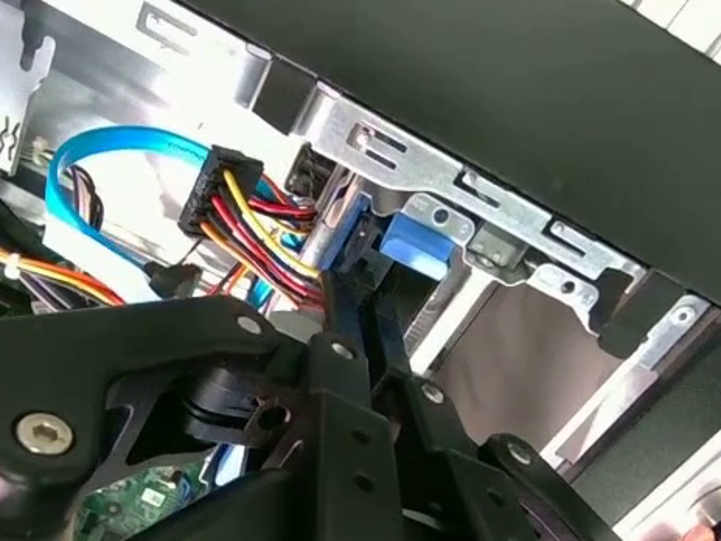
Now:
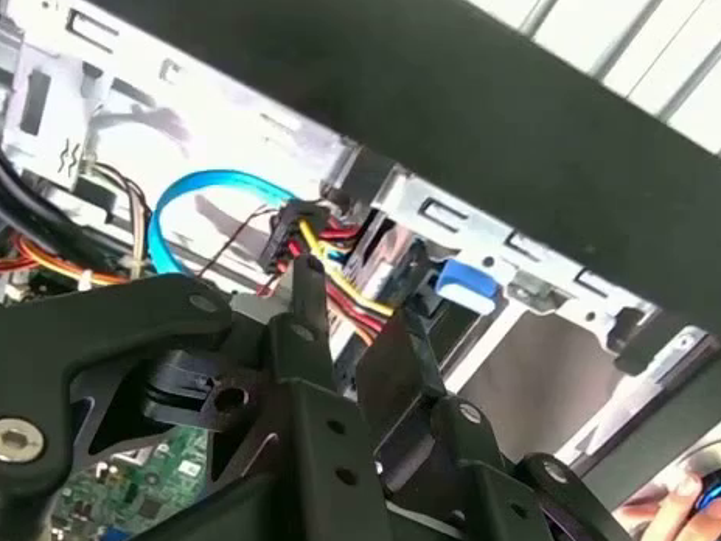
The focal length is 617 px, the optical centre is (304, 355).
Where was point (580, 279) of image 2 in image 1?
[550, 230]
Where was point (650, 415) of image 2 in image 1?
[644, 411]
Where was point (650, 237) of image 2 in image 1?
[632, 170]
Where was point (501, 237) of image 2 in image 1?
[449, 174]
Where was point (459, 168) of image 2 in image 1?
[390, 79]
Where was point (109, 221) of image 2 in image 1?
hidden
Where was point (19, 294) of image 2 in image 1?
out of view
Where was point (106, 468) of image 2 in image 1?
hidden
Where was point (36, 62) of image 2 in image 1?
out of view
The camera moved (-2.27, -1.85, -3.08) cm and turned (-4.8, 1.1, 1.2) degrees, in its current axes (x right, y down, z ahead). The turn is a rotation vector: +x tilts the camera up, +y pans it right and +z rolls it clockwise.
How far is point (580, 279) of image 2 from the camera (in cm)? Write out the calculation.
In image 1: (550, 230)
Lens distortion: small
Without the rotation = (550, 230) rotated by (4.8, -1.1, -1.2) degrees = (538, 171)
Parallax in y = 171 - 279 = -108 px
Pixels from centre = 171 - 355 = -184 px
Depth = (focal length * move down - pixels from centre * move ahead) / parallax = (617 * (-1.85) - (-184) * (-3.08)) / (-108) = (-1141.45 - 566.72) / (-108) = -1708.17 / (-108) = 15.8 cm
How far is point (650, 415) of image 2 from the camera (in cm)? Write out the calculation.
In image 1: (644, 411)
Lens distortion: small
Without the rotation = (644, 411) rotated by (4.8, -1.1, -1.2) degrees = (628, 352)
Parallax in y = 352 - 415 = -63 px
Pixels from centre = 352 - 355 = -3 px
Depth = (focal length * move down - pixels from centre * move ahead) / parallax = (617 * (-1.85) - (-3) * (-3.08)) / (-63) = (-1141.45 - 9.24) / (-63) = -1150.69 / (-63) = 18.3 cm
